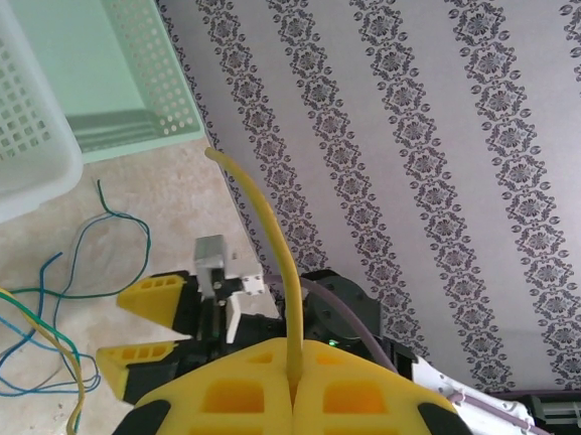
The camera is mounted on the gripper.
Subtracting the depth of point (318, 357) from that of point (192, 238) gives 54 centimetres.
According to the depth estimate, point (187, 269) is 59 centimetres from the camera.
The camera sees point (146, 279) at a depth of 39 centimetres.
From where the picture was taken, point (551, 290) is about 66 centimetres away.
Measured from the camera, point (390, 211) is 72 centimetres away.
